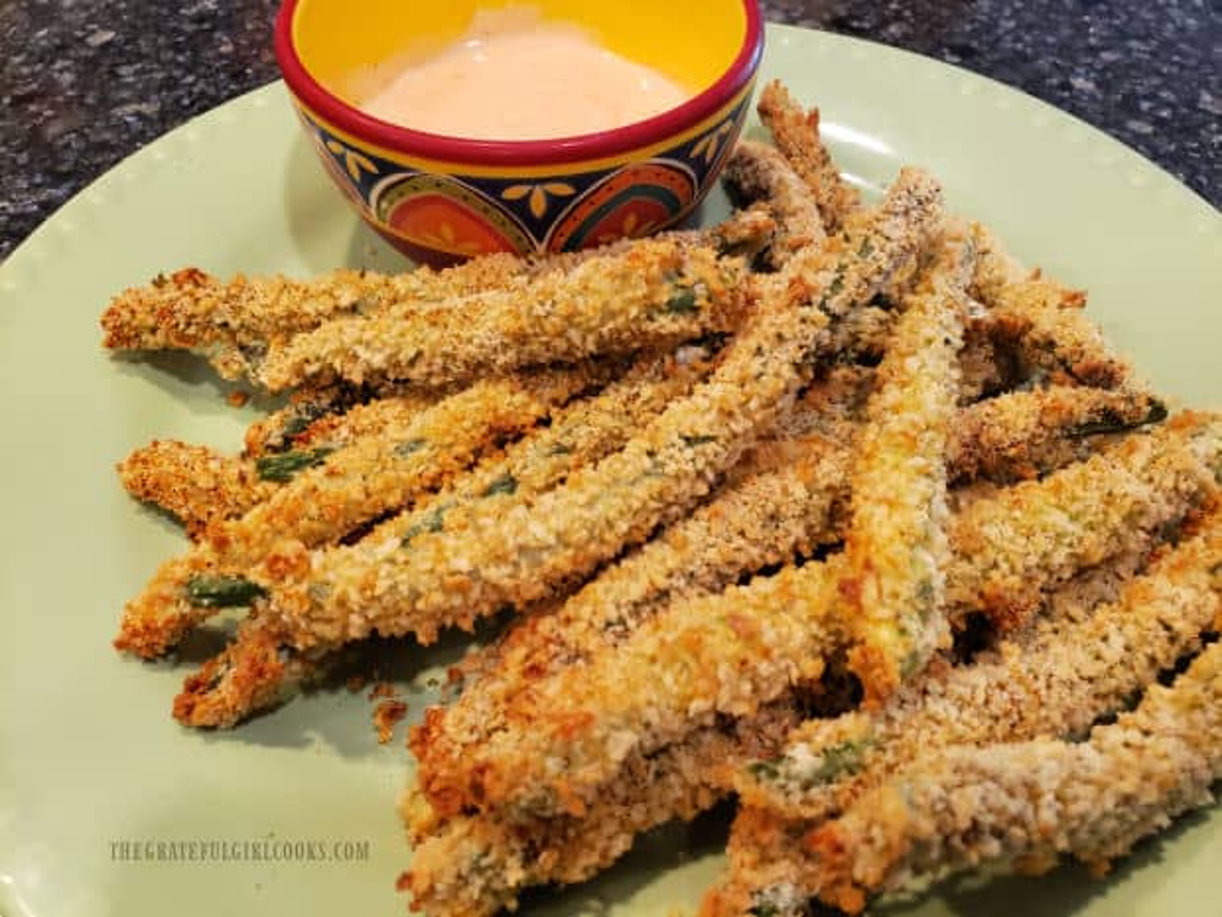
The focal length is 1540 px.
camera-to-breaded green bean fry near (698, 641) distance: 20.7 centimetres
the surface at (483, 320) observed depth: 24.3 centimetres
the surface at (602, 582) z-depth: 22.3 centimetres
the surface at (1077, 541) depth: 22.2 centimetres
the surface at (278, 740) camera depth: 22.4 centimetres
